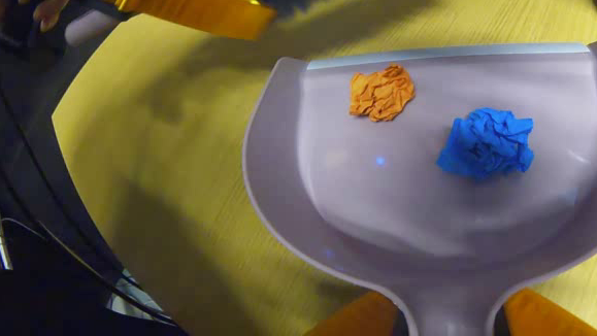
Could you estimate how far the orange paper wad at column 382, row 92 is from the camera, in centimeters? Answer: About 18cm
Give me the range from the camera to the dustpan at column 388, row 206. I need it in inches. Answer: About 7in
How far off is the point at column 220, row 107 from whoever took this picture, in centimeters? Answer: About 28cm
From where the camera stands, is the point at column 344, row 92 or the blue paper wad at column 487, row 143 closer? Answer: The blue paper wad at column 487, row 143
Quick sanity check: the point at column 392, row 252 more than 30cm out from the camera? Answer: No
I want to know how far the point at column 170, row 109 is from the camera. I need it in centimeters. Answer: About 32cm
